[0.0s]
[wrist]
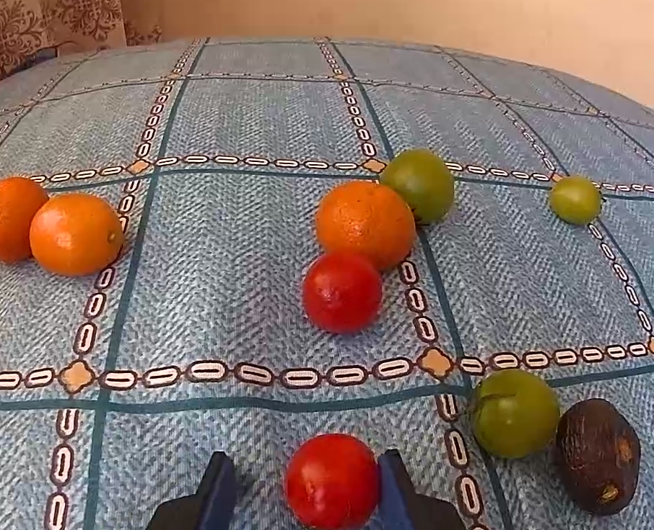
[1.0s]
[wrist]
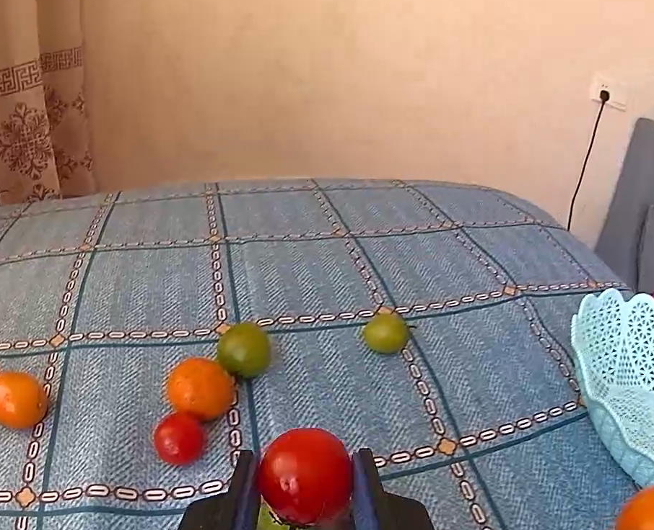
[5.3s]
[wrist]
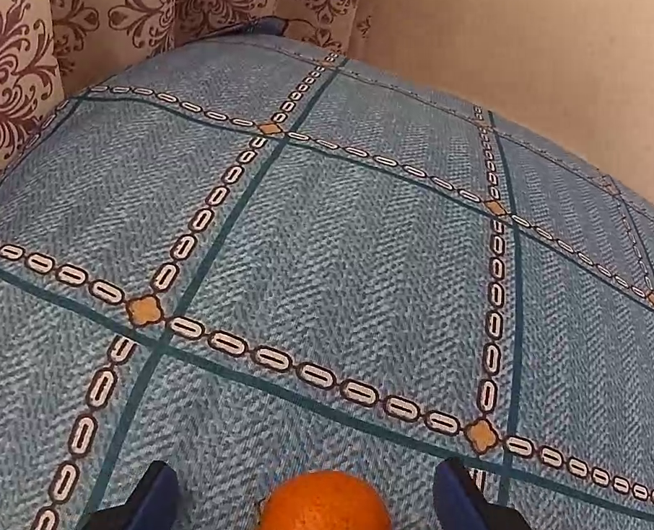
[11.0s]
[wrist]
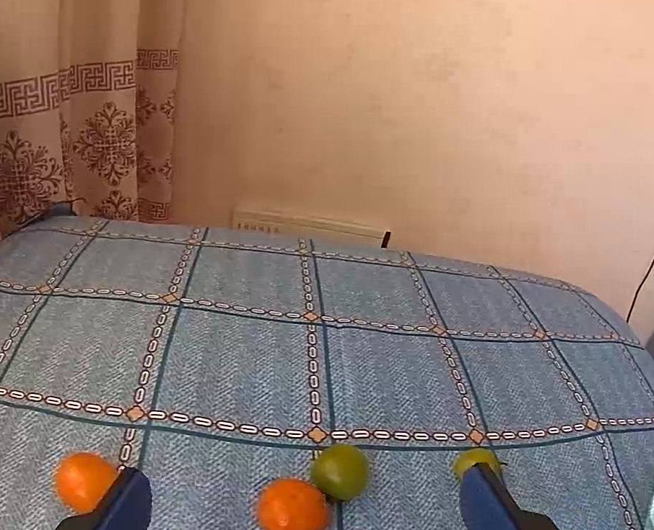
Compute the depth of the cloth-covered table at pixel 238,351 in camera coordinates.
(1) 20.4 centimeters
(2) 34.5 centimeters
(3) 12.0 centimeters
(2) 34.5 centimeters
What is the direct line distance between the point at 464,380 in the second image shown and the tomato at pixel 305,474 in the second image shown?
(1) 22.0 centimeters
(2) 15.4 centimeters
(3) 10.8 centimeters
(1) 22.0 centimeters
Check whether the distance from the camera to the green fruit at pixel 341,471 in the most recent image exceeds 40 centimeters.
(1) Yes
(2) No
(2) No
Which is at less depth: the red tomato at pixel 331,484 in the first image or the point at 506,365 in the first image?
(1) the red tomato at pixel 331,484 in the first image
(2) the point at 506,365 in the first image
(1) the red tomato at pixel 331,484 in the first image
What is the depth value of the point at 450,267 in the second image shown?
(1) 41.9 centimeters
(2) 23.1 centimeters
(1) 41.9 centimeters
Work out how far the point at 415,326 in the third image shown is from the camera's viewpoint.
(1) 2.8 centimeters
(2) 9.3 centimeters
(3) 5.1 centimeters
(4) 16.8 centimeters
(4) 16.8 centimeters
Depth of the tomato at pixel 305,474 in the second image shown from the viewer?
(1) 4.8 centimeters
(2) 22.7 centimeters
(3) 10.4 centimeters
(3) 10.4 centimeters
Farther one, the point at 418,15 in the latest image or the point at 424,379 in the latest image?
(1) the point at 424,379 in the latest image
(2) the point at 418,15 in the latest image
(2) the point at 418,15 in the latest image
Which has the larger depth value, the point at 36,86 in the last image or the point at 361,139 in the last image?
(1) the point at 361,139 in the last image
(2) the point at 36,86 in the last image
(1) the point at 361,139 in the last image
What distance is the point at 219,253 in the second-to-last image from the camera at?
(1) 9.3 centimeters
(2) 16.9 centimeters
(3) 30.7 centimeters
(2) 16.9 centimeters
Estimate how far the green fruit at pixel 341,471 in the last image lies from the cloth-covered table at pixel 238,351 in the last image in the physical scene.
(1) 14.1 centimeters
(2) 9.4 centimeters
(1) 14.1 centimeters
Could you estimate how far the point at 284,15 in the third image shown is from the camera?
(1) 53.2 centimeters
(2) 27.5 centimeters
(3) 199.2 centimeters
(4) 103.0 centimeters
(1) 53.2 centimeters
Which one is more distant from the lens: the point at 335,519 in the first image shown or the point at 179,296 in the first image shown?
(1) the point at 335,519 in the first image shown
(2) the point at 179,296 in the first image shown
(2) the point at 179,296 in the first image shown
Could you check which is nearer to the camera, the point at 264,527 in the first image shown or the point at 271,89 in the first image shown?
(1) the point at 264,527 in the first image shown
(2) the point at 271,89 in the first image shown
(1) the point at 264,527 in the first image shown
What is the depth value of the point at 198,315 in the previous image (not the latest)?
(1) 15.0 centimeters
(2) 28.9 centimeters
(1) 15.0 centimeters
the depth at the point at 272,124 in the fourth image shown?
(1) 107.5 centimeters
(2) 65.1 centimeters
(1) 107.5 centimeters
